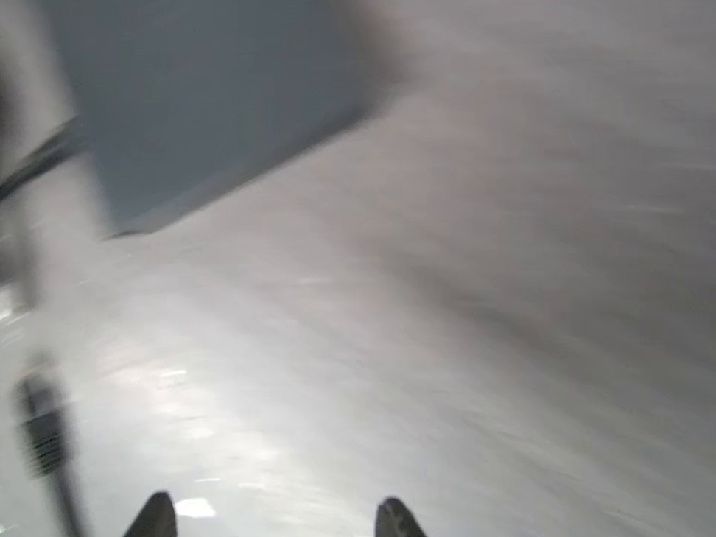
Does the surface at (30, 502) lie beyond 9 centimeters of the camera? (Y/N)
Y
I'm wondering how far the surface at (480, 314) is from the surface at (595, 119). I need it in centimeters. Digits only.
6.9
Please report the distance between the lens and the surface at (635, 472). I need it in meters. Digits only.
0.173
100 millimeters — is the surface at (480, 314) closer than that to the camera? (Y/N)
N
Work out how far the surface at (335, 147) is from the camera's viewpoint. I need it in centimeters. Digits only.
18.1
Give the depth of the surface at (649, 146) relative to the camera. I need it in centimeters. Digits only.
16.9
